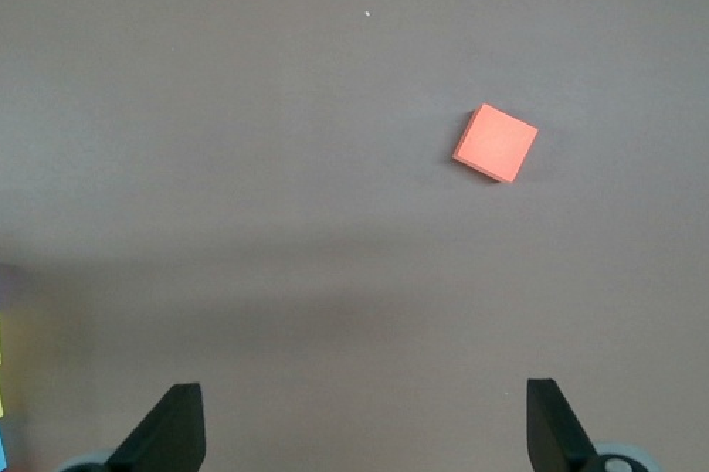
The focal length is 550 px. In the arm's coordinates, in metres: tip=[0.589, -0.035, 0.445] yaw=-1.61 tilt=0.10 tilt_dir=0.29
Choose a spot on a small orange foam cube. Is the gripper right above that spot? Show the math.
Small orange foam cube: pixel (494, 145)
Spot straight below the gripper: (402, 235)
Gap right in the picture ≈ 0.095 m
Gap up in the picture ≈ 0.097 m
Picture right, in the arm's axes = (cos(yaw), sin(yaw)) = (cos(-1.61), sin(-1.61)) = (-0.039, -0.999)
Picture up, in the arm's axes = (-sin(yaw), cos(yaw)) = (0.999, -0.039)
Move = gap right × picture right + gap up × picture up = 0.095 × (-0.039, -0.999) + 0.097 × (0.999, -0.039) = (0.093, -0.099) m
New position = tip + move = (0.589, -0.035) + (0.093, -0.099) = (0.682, -0.134) m
Distance to move = √(0.093² + (-0.099)²) = 0.136 m
Lined up (within 0.02 m)? 0.136 ≥ 0.02, so no
